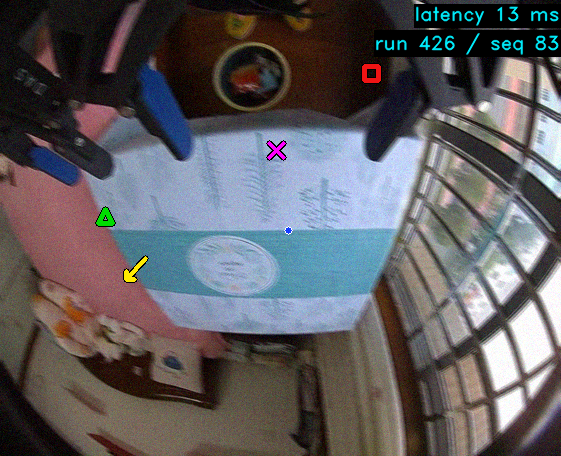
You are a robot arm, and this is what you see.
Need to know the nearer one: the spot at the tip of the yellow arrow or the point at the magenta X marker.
The point at the magenta X marker.
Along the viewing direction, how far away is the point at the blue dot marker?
40.5 centimeters.
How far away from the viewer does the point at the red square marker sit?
74.1 centimeters.
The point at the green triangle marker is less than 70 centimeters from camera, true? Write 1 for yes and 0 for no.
1
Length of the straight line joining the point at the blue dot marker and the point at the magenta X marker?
15.6 centimeters.
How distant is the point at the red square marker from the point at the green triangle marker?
109.7 centimeters.
